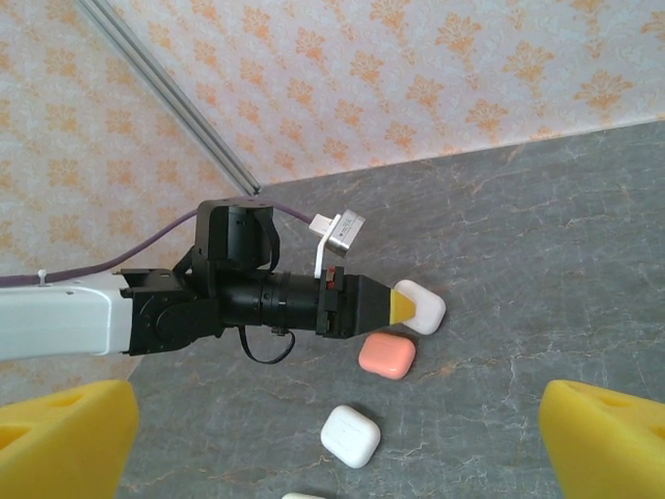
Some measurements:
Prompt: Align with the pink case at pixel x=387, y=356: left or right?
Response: Right, no doubt.

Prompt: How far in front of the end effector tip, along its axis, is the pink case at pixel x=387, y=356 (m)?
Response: 0.258 m along the approach axis.

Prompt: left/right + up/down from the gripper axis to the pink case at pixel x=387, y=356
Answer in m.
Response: It's 0.051 m to the right and 0.212 m down in the gripper's frame.

